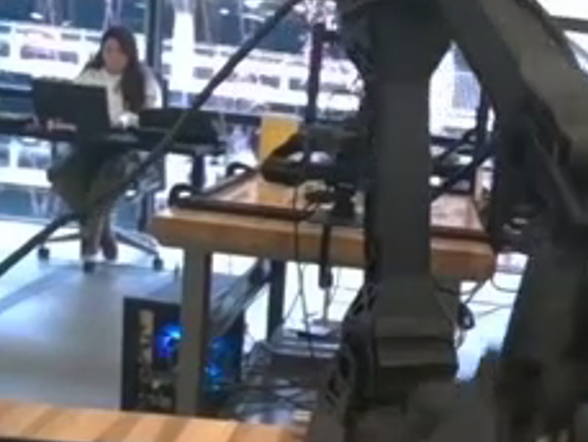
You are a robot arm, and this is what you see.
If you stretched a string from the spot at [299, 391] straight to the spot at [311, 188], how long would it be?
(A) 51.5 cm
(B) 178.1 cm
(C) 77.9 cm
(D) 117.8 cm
(C)
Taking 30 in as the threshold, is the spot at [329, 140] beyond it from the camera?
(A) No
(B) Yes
(B)
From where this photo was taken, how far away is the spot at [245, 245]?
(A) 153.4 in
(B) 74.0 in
(B)
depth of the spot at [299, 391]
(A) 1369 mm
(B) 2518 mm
(B)
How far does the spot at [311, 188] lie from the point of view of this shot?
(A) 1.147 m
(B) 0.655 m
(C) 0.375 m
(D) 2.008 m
(D)
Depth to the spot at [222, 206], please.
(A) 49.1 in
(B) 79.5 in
(B)
